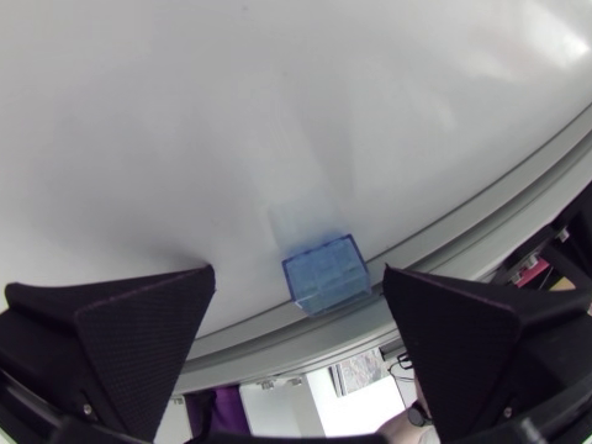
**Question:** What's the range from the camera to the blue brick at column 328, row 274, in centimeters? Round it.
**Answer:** Maybe 11 cm.

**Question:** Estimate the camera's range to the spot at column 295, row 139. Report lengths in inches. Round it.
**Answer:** It's 3 in away.

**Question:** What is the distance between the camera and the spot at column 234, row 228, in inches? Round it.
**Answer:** Approximately 4 in.

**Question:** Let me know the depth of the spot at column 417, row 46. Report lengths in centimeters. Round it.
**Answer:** Roughly 6 cm.

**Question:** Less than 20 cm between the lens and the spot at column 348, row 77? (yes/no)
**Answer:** yes

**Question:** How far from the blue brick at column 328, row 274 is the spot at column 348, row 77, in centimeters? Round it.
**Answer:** My estimate is 7 cm.

